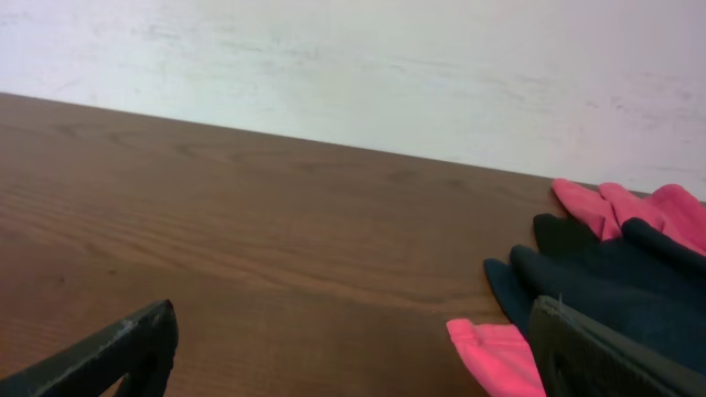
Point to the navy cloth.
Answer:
(600, 283)

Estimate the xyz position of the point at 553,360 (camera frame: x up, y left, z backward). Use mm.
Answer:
(-39, -49, -85)

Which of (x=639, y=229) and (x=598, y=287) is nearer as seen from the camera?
(x=598, y=287)

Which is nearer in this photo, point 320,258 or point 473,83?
point 320,258

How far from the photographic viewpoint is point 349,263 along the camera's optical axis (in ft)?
1.192

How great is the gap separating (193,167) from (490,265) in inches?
15.74

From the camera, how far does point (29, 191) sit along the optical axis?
1.330 ft

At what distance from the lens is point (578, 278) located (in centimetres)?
31.5

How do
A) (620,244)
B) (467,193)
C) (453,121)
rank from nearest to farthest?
(620,244), (467,193), (453,121)

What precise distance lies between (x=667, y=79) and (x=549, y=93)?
0.507ft

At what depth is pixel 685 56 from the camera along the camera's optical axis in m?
0.486

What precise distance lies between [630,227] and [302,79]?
48.4 centimetres

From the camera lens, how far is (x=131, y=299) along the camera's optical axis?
0.295 metres

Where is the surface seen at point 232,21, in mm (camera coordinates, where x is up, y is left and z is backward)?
(268, 179, -543)

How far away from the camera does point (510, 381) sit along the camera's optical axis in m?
0.261

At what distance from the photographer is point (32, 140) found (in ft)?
1.671

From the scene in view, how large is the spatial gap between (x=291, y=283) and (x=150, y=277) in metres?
0.125

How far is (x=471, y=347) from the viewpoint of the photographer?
11.09 inches
